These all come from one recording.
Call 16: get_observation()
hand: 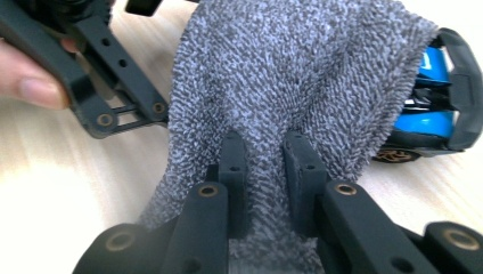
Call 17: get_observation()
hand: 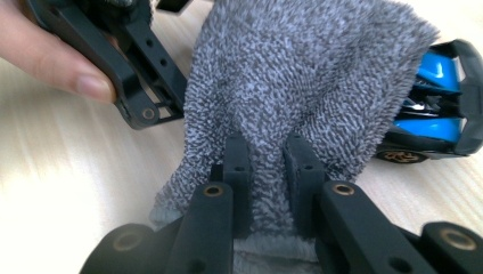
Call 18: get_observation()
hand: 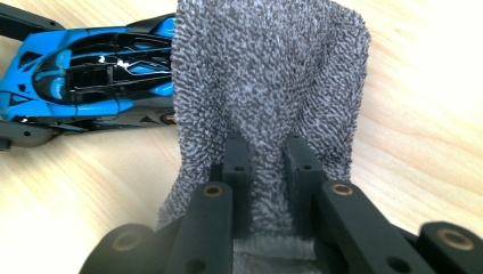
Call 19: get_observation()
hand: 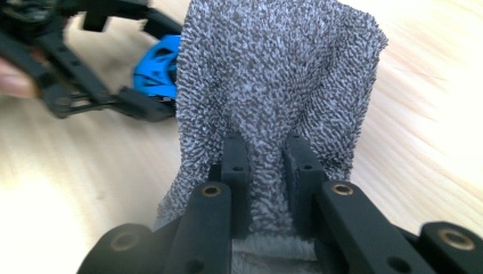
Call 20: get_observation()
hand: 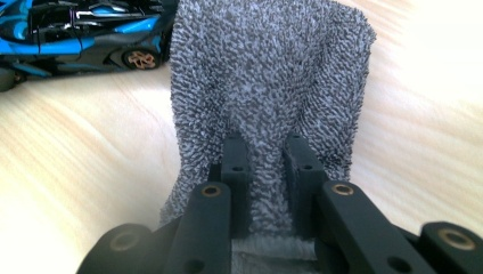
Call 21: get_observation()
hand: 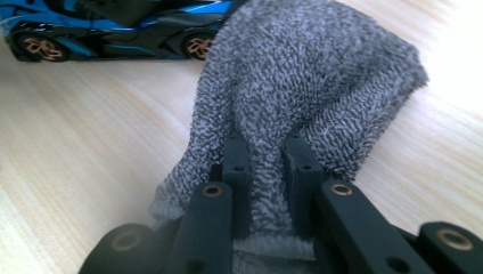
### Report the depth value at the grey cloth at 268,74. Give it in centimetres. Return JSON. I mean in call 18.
{"value_cm": 9.3}

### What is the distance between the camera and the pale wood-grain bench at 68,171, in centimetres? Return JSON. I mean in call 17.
{"value_cm": 16.3}

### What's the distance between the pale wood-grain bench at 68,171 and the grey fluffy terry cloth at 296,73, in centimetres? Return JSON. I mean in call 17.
{"value_cm": 15.7}

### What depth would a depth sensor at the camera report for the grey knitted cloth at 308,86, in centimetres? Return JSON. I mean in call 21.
{"value_cm": 8.8}

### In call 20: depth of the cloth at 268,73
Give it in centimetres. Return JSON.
{"value_cm": 9.1}

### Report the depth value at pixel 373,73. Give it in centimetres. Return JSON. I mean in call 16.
{"value_cm": 9.1}

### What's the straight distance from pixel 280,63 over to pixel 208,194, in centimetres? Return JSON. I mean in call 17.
{"value_cm": 6.9}

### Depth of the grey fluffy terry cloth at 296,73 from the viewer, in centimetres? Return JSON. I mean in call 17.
{"value_cm": 10.7}

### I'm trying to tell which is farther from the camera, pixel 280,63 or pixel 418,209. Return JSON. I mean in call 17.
{"value": "pixel 418,209"}

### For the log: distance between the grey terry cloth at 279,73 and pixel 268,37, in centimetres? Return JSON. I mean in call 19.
{"value_cm": 1.4}

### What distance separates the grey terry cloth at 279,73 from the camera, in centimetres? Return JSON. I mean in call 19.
{"value_cm": 9.4}

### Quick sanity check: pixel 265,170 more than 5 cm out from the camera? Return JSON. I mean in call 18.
{"value": true}

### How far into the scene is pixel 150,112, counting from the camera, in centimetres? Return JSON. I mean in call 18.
{"value_cm": 13.9}

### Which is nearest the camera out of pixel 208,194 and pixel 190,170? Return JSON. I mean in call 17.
{"value": "pixel 208,194"}

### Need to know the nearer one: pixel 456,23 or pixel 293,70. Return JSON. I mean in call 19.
{"value": "pixel 293,70"}

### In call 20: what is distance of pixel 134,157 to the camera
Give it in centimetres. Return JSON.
{"value_cm": 14.8}

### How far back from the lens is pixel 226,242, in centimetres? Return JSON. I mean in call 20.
{"value_cm": 5.1}

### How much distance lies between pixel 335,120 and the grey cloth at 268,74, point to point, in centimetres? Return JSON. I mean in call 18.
{"value_cm": 3.2}

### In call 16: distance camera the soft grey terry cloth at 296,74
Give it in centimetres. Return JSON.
{"value_cm": 9.5}

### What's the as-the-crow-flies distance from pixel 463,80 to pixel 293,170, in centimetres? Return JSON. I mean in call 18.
{"value_cm": 15.2}

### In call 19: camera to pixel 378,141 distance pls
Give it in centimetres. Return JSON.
{"value_cm": 18.1}

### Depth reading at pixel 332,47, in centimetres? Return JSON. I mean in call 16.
{"value_cm": 9.4}

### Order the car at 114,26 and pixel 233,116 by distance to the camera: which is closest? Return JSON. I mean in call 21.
{"value": "pixel 233,116"}

